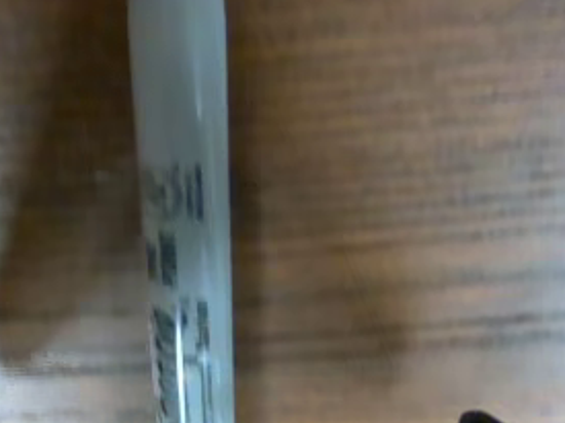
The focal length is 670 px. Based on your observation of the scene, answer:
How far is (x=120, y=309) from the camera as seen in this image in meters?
0.100

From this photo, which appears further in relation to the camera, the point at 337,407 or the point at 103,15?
the point at 337,407

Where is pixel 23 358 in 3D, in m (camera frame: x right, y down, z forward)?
(-0.042, 0.024, 0.103)

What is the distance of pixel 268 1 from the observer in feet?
0.265

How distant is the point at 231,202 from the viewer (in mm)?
92

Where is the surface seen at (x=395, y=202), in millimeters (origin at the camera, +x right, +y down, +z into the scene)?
(15, -1, 94)

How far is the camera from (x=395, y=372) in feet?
0.352

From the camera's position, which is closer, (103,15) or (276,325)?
(103,15)

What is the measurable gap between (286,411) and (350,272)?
0.028m

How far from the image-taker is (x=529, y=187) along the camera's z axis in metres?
0.094

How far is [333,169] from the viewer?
0.091 m

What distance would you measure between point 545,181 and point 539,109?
0.010 meters

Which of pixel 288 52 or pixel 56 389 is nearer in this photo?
pixel 288 52

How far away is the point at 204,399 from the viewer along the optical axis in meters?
0.093

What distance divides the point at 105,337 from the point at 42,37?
0.153ft

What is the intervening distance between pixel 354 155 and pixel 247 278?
0.079 ft

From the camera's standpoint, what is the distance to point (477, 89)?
0.088 m

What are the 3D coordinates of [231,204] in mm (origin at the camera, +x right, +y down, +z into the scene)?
(-7, -1, 93)

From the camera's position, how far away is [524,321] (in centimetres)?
10.4

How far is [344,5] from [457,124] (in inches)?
0.86
